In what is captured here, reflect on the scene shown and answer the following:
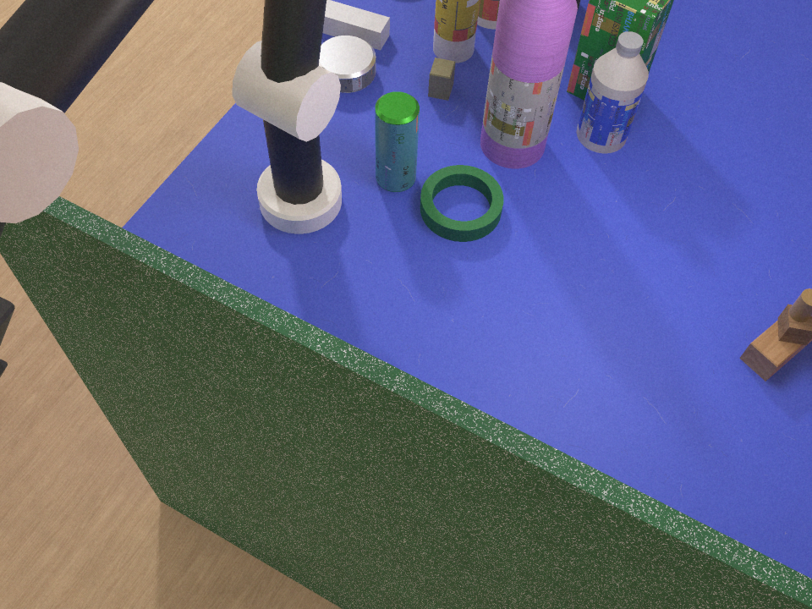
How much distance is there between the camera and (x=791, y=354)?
0.994m

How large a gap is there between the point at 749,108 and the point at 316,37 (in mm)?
665

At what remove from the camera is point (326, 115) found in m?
0.981

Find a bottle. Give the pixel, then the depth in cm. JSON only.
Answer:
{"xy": [613, 96], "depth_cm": 110.2}

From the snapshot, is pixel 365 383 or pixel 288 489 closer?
pixel 365 383

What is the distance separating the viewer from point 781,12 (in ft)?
4.420

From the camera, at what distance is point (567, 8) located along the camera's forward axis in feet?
3.197

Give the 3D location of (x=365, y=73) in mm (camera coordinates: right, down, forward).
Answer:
(-55, -318, 1216)

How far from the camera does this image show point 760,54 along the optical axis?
1.298 m

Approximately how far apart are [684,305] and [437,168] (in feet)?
1.184

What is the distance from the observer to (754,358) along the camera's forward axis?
3.310ft

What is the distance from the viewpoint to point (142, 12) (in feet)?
2.023

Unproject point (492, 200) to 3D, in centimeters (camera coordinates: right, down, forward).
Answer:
(10.9, -13.1, 111.4)

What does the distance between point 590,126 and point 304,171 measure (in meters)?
0.391

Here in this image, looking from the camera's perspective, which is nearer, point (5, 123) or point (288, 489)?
point (5, 123)

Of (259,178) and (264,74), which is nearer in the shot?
(264,74)

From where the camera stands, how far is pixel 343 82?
1.215m

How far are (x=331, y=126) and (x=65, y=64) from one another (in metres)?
0.654
